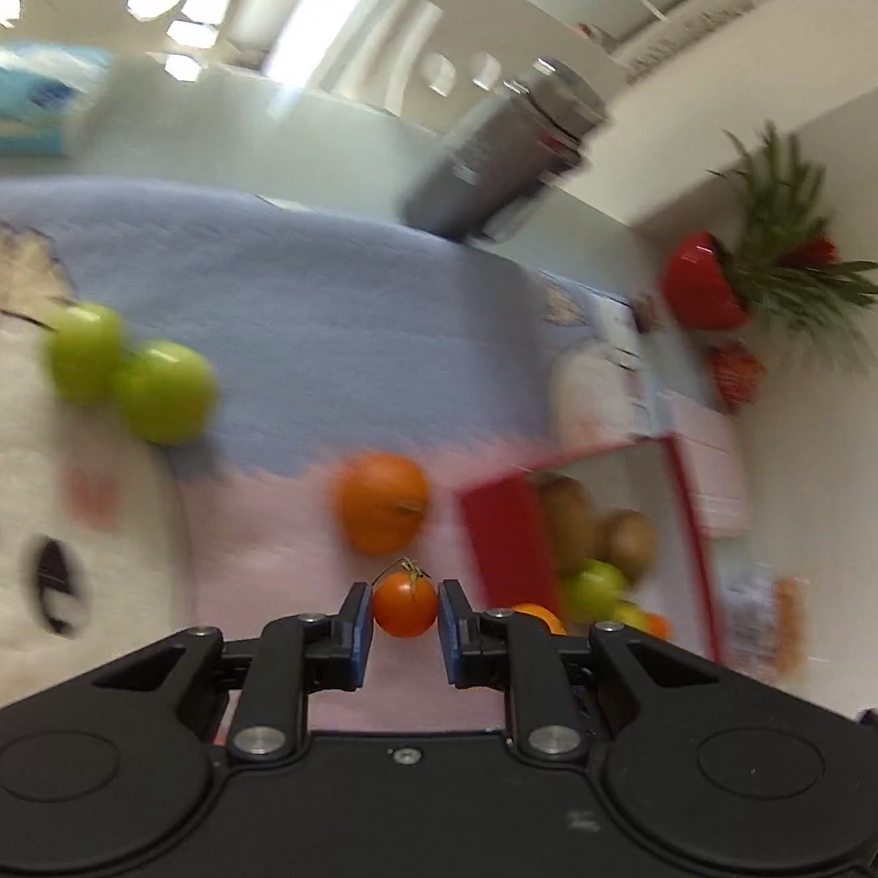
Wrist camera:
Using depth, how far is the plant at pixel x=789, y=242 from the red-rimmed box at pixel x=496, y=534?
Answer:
23.1 inches.
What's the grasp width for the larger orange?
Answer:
2.1 inches.
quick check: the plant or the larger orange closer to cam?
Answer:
The larger orange.
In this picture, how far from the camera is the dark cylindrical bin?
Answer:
12.0 inches.
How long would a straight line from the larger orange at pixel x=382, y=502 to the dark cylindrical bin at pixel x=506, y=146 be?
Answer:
10.6 inches.
